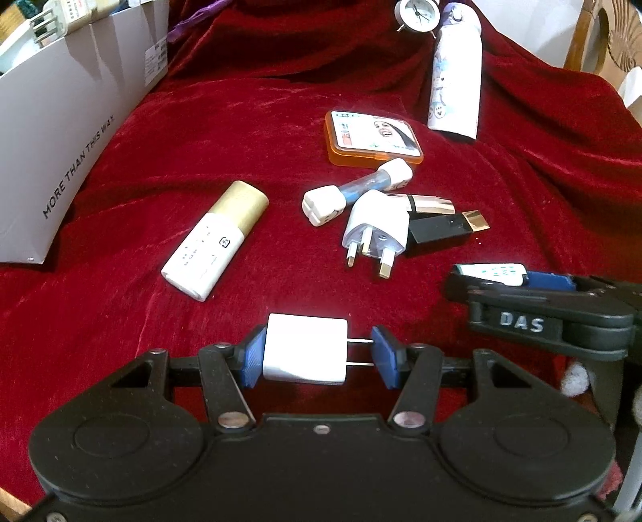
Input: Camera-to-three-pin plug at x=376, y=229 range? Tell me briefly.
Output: Its depth is about 17.6 cm.
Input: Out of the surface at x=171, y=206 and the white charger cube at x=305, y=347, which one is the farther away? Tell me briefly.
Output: The surface at x=171, y=206 is farther.
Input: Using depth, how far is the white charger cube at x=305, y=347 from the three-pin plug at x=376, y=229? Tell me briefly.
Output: Best guess: 8.3 cm.
